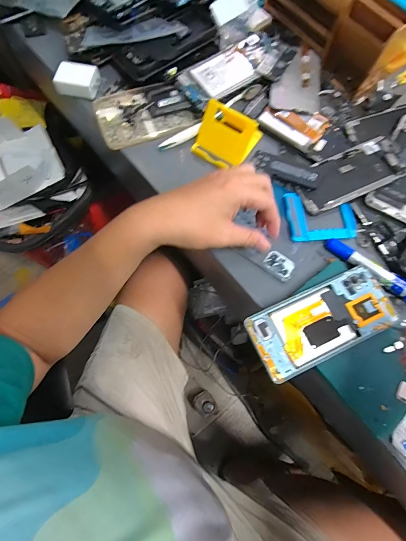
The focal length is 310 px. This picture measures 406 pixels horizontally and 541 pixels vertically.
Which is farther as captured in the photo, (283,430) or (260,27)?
(283,430)

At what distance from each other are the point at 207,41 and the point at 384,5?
23.2cm

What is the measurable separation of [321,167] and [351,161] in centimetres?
4.0

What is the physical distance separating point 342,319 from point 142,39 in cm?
45.8

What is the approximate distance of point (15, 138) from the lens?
30.64 inches

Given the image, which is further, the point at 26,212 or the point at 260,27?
the point at 26,212

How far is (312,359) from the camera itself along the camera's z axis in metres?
0.332

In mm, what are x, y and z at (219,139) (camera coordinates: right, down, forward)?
(22, -175, 418)

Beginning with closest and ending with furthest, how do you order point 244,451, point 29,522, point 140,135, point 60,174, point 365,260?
point 29,522 < point 365,260 < point 140,135 < point 60,174 < point 244,451

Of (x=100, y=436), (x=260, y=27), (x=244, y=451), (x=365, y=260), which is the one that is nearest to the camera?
(x=100, y=436)

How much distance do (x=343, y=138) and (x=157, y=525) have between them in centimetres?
49.3

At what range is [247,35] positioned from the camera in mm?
478

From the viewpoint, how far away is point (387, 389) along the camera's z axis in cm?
33.3

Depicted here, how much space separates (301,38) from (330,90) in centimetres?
9.2

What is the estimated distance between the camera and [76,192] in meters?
0.811

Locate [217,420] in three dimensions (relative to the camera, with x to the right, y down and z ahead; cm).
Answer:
(4.5, 47.5, 99.6)

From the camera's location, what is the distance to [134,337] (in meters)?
0.557

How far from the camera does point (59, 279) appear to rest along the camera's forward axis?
35.2 cm

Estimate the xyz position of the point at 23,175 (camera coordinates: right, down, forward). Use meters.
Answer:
(-0.401, -0.213, 0.700)

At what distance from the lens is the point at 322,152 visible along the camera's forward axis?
42.8 cm

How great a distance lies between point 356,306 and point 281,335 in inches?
3.62

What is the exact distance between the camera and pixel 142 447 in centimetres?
39.6

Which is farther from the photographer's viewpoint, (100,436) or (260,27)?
(260,27)
